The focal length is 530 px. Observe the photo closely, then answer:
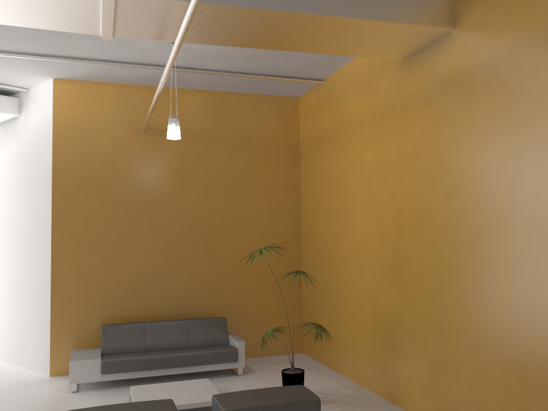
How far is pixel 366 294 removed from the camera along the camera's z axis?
707 centimetres

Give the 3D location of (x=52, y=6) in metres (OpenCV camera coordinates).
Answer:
(-1.87, -1.69, 4.56)

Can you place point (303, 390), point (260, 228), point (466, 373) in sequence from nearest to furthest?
point (466, 373) < point (303, 390) < point (260, 228)

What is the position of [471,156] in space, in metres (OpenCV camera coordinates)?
(1.89, -0.47, 5.06)

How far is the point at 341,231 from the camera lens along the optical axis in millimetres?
7826

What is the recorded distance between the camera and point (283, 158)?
9.35 metres

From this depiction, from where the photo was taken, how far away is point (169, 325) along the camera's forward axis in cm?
820

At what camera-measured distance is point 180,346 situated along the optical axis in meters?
8.11

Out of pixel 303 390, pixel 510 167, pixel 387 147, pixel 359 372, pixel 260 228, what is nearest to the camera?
pixel 510 167

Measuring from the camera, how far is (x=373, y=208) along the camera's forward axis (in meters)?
6.90

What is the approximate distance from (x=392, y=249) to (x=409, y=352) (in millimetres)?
1207

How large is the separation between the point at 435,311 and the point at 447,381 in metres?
0.70

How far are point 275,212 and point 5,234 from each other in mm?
4645

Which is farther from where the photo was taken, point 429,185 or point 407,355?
point 407,355

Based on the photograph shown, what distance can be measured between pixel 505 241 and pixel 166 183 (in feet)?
18.3

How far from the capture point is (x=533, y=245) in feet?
14.2

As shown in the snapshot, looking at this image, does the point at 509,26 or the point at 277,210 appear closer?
the point at 509,26

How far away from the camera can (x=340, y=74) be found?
25.8 feet

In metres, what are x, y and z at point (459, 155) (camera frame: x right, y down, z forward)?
(1.83, -0.49, 5.23)

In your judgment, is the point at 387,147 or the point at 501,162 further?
the point at 387,147

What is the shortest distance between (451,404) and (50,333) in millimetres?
5778

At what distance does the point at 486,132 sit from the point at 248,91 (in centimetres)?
500

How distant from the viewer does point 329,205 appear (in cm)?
825
